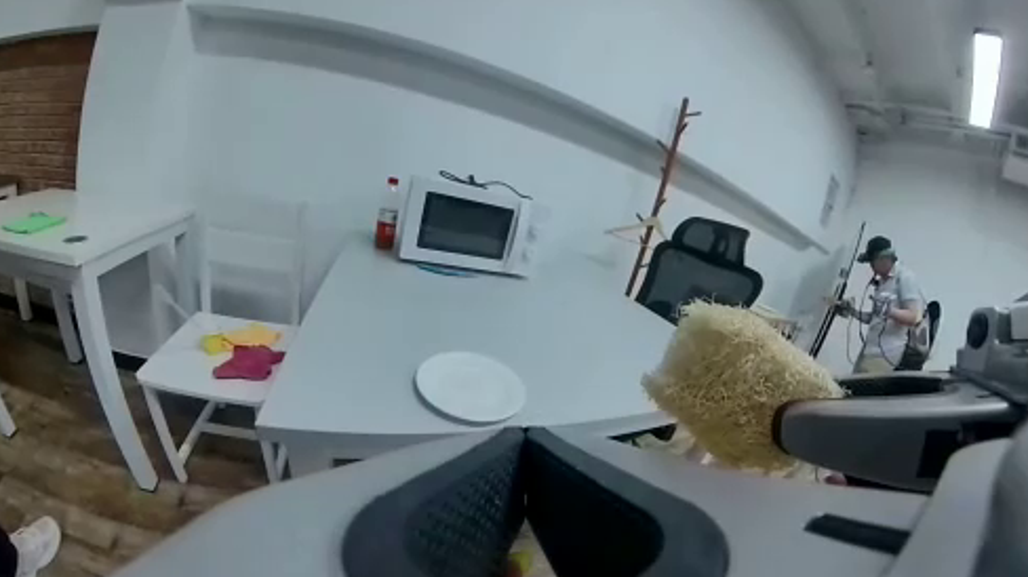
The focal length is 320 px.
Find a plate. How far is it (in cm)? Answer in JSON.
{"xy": [472, 388], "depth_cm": 42.1}
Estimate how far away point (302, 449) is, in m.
0.279
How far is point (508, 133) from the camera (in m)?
1.332
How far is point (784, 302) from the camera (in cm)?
286.7
